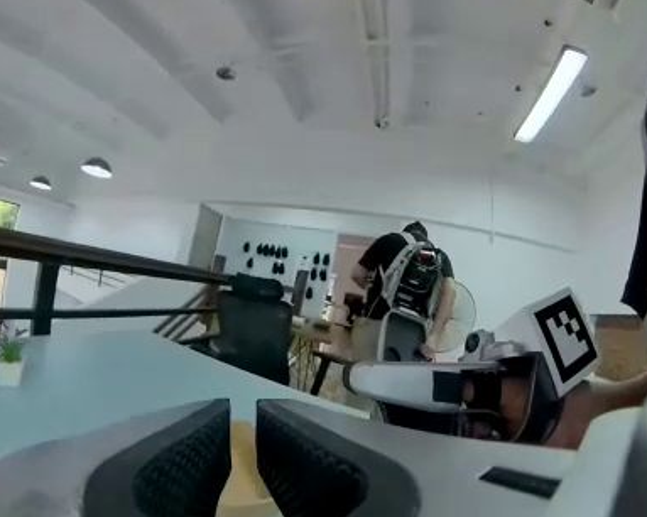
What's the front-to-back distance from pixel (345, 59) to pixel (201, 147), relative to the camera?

The camera's distance to pixel (201, 147) is greater than its distance to pixel (345, 59) by 1.29m.

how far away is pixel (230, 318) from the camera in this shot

The scene depth at pixel (230, 318) is 1.35m.

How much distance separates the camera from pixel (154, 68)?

The estimated depth of pixel (154, 68) from the camera is 2.53m.

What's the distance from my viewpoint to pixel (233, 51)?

From where the picture was taken, pixel (233, 51) is about 2.52m away.

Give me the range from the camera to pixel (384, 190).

The camera's distance to pixel (384, 190) comes out to 3.31m.

